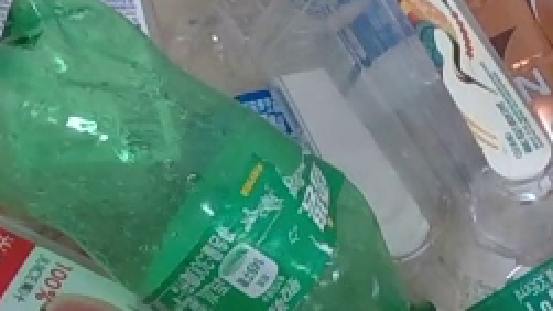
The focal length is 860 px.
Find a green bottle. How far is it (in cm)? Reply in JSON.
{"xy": [186, 223], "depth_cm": 21.2}
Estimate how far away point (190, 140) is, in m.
0.217
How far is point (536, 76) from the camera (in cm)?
35.6
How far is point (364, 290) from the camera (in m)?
0.237
